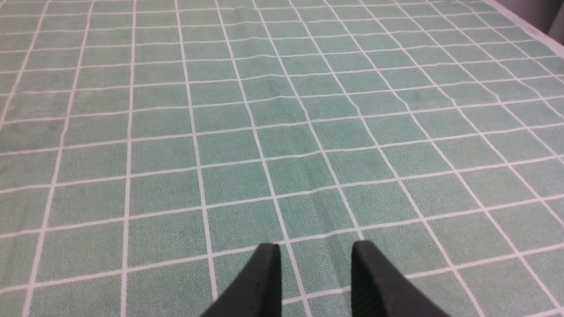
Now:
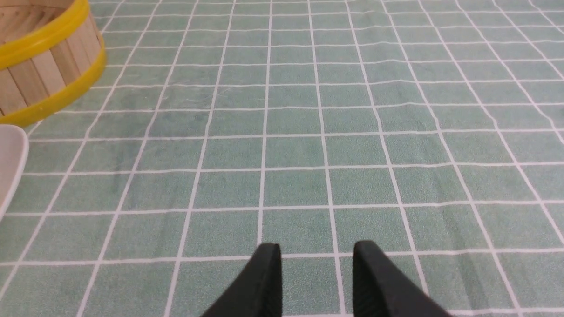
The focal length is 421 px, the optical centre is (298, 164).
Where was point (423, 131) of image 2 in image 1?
[294, 122]
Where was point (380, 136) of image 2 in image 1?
[253, 131]
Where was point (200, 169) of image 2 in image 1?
[55, 183]
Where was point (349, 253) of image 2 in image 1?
[224, 252]
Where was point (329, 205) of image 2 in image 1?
[201, 206]
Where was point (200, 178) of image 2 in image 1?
[56, 194]
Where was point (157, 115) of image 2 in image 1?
[2, 127]
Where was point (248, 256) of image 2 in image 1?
[113, 271]
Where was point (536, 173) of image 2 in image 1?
[395, 153]
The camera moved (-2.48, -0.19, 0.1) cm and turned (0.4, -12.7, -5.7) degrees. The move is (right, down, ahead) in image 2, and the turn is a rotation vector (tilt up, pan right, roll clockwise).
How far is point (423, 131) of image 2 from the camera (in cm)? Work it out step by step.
Same point in image 1: (294, 122)
Lens distortion: small
Without the rotation = (294, 122) rotated by (-0.4, 12.7, 5.7) degrees = (393, 129)
Shift in x = 393 - 423 = -30 px
Pixels from centre = 393 - 298 = 95 px
Depth = (focal length * move right - pixels from centre * move ahead) / shift = (421 * (-2.48) - 95 * 0.1) / (-30) = (-1044.08 - 9.5) / (-30) = -1053.58 / (-30) = 35.1 cm
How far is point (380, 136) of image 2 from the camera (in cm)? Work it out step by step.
Same point in image 1: (253, 131)
Lens distortion: small
Without the rotation = (253, 131) rotated by (-0.4, 12.7, 5.7) degrees = (350, 134)
Shift in x = 350 - 380 = -30 px
Pixels from centre = 350 - 298 = 52 px
Depth = (focal length * move right - pixels from centre * move ahead) / shift = (421 * (-2.48) - 52 * 0.1) / (-30) = (-1044.08 - 5.2) / (-30) = -1049.28 / (-30) = 35.0 cm
